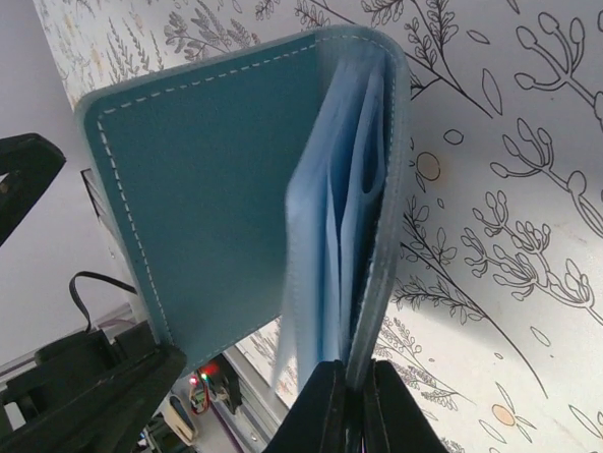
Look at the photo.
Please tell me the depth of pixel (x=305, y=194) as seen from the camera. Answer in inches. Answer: Roughly 3.4 inches.
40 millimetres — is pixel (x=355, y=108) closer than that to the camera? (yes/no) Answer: No.
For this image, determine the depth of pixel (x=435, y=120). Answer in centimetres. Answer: Roughly 11.9 centimetres.
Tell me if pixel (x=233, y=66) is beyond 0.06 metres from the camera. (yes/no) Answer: Yes.
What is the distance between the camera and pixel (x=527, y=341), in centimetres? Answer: Roughly 12.1 centimetres.
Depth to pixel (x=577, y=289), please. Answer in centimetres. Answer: Roughly 10.2 centimetres.
